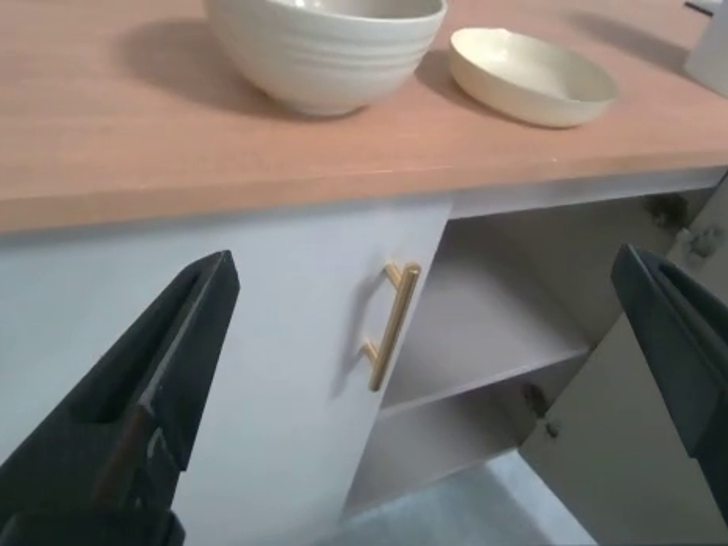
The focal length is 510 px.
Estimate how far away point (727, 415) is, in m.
0.08
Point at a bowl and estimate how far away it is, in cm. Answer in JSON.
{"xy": [326, 53], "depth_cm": 25.7}
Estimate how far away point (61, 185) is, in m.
0.20
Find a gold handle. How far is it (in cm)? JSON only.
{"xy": [403, 279], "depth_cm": 36.3}
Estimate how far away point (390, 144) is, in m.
0.29
